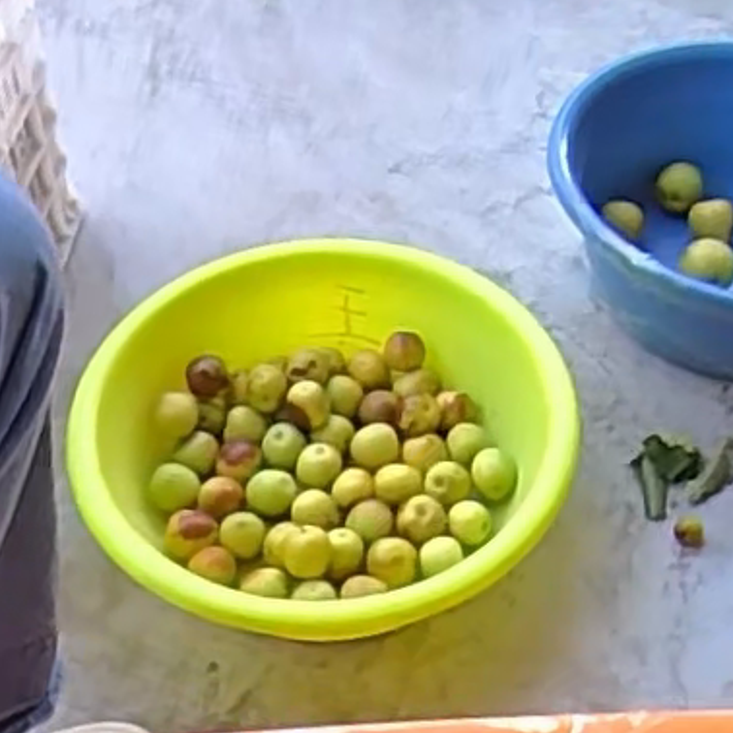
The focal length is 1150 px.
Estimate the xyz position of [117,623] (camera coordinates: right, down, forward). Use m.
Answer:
(-0.173, 0.178, 0.801)

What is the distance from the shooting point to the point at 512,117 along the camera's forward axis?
1186mm

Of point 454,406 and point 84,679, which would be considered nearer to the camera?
point 84,679

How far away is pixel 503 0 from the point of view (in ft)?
4.557

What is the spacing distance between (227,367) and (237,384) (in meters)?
0.021

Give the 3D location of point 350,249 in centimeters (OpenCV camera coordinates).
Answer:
(-1.3, -9.1, 89.8)

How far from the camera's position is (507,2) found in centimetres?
138.9

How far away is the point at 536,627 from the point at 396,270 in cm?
28.9

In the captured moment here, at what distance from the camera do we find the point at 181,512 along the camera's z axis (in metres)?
0.827

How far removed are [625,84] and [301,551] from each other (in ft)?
1.710

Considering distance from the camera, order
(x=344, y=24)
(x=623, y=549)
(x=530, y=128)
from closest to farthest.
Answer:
(x=623, y=549), (x=530, y=128), (x=344, y=24)

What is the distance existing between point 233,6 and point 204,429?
68.0cm

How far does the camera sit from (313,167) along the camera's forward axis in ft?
3.686

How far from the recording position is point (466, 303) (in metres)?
0.875

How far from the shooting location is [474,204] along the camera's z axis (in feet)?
3.610

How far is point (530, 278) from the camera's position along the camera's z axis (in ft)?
3.400

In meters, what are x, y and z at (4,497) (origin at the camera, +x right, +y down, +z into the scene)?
(-0.148, 0.054, 0.474)

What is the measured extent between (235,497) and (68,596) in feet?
0.443

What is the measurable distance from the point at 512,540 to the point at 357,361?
0.252 m

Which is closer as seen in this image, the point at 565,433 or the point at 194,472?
the point at 565,433

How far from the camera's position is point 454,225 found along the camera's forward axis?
108.9cm

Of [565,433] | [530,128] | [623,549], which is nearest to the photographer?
[565,433]
